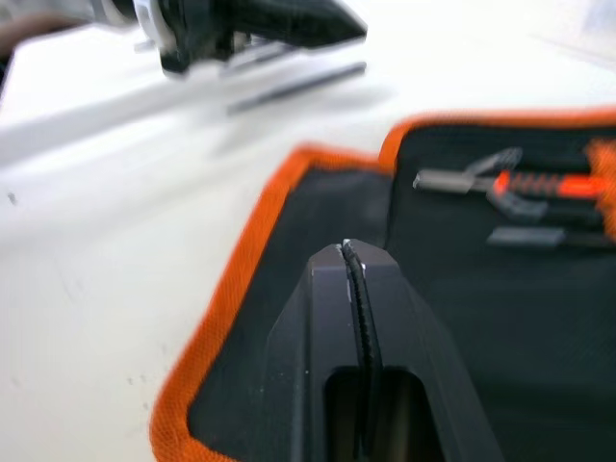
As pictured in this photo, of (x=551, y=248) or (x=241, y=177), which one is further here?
(x=241, y=177)

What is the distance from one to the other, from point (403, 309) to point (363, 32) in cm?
19.5

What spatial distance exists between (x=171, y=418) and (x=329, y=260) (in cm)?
7.8

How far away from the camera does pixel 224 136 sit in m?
0.258

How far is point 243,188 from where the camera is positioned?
0.681 ft

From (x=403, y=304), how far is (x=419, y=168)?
13.8 cm

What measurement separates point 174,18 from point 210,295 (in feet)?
0.470

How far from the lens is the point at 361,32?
0.215 m

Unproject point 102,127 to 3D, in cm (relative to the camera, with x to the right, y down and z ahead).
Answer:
(-16.2, -8.1, 29.9)

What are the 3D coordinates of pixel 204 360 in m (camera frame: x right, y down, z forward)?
(-0.035, 0.045, 0.131)

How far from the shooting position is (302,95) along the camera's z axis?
29.2 cm

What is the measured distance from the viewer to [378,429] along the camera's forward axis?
0.061m

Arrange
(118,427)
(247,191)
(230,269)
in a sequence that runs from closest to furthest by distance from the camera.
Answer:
(118,427)
(230,269)
(247,191)

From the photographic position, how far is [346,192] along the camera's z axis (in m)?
0.179

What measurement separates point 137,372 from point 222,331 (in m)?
0.031

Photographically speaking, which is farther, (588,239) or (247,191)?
(247,191)

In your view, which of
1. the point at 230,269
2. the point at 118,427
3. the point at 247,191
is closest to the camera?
the point at 118,427

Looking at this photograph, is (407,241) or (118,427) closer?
(118,427)

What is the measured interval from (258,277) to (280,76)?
233mm

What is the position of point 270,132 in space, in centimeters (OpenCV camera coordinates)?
(-2.4, -6.5, 25.3)

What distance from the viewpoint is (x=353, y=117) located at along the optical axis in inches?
9.95

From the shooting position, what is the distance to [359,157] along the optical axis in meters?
0.200

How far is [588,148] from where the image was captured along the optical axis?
0.582ft
